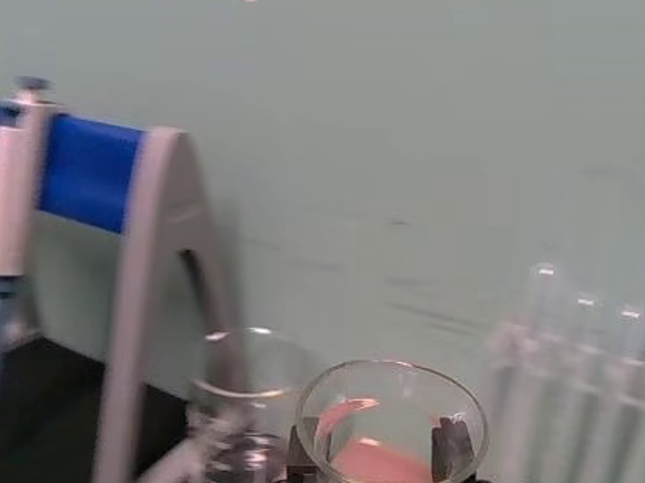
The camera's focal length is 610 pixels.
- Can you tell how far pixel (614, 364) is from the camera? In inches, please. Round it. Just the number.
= 14
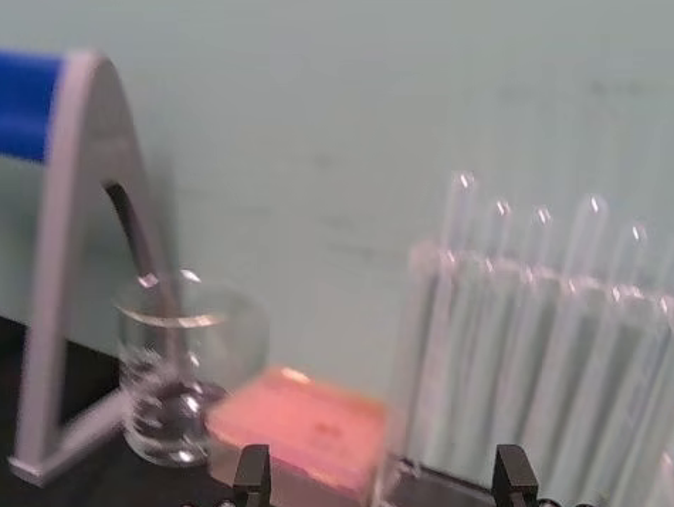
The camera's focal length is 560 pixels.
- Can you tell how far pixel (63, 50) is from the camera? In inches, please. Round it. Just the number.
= 19
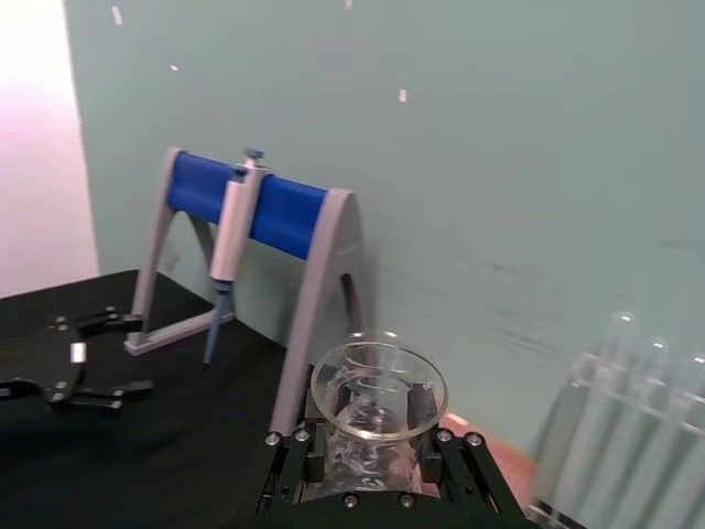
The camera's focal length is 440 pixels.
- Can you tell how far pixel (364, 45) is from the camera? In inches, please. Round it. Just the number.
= 17
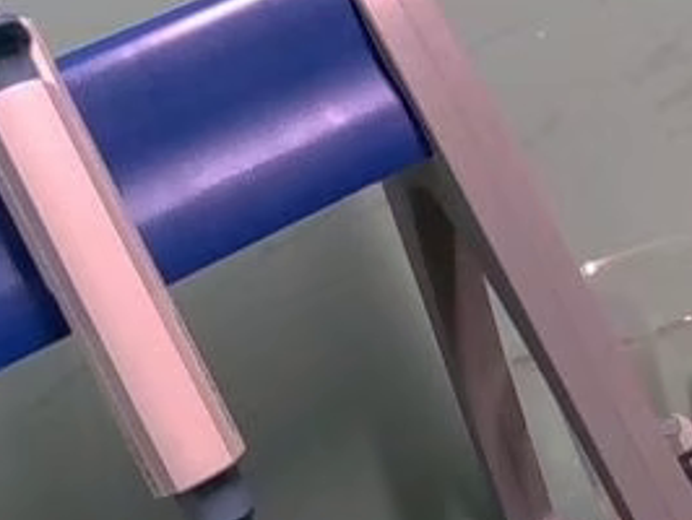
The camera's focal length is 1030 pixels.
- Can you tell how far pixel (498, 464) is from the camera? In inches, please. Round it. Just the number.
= 17
